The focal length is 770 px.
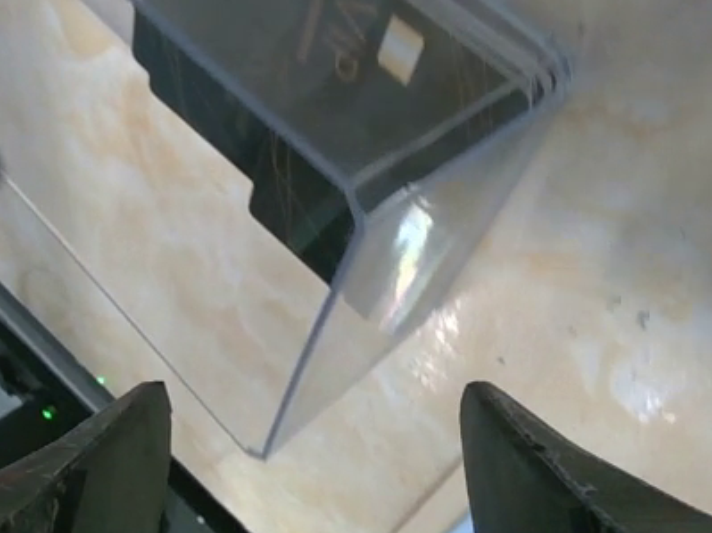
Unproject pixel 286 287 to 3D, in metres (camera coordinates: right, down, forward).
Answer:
(-0.023, 0.007, 0.256)

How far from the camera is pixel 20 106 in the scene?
33.5 centimetres

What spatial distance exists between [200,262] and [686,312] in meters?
0.183

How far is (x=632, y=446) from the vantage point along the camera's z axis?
182mm

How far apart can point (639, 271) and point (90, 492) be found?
0.374 feet

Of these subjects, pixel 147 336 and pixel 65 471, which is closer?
pixel 65 471

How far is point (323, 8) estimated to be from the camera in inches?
6.94

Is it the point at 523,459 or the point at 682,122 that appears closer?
the point at 523,459

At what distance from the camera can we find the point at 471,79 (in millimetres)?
159

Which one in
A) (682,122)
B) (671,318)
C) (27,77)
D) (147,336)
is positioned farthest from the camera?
(147,336)

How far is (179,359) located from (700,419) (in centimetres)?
24.0

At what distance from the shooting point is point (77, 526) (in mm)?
90

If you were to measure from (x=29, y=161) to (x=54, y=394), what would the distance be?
0.201m

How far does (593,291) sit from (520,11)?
0.061 meters

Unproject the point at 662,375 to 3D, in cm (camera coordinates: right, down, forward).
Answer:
(6.6, 2.3, 16.7)

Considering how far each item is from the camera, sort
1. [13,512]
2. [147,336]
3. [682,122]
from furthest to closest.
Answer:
[147,336] → [682,122] → [13,512]

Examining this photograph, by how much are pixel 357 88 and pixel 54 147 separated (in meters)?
0.203

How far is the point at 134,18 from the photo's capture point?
23.7 centimetres

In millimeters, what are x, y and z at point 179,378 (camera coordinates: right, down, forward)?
(-83, 53, 360)

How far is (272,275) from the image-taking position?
258mm

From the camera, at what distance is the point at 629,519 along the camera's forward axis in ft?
0.270

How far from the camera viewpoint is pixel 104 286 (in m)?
0.369

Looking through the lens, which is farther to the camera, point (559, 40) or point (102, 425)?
point (559, 40)
